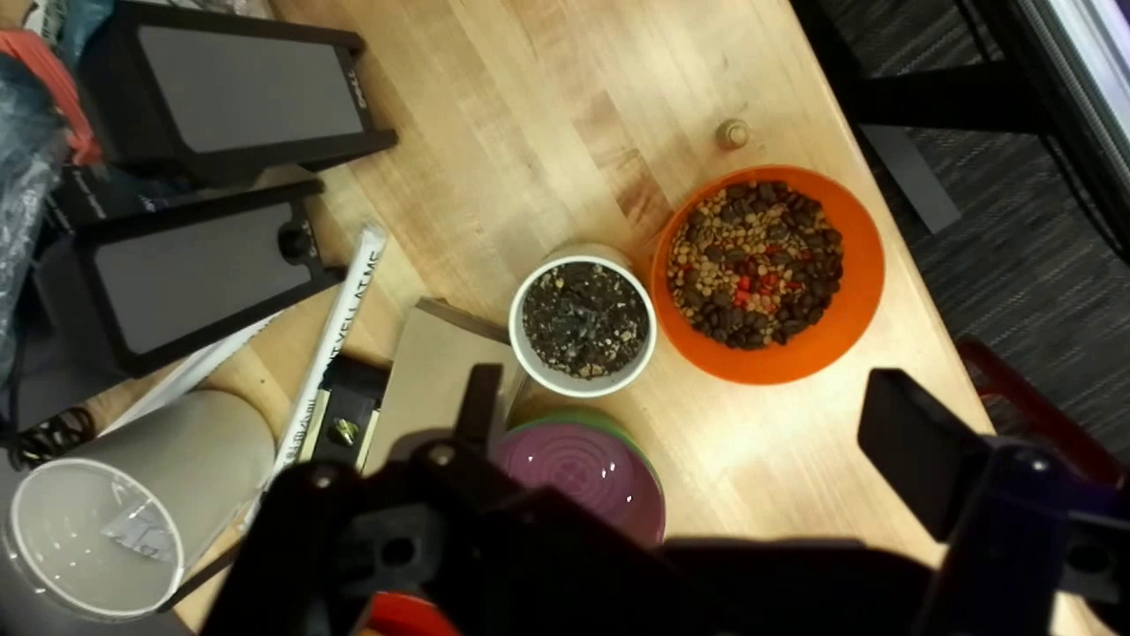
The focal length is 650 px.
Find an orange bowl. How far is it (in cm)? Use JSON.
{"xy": [774, 365], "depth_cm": 37.9}
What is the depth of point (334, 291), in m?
0.424
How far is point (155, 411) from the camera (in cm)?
40.7
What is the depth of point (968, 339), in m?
1.425
